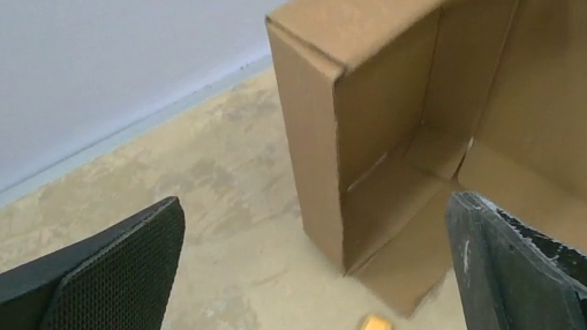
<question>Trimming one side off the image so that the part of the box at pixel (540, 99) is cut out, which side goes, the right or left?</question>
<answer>Right.</answer>
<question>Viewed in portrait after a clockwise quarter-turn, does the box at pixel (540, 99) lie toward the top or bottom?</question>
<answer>Bottom.</answer>
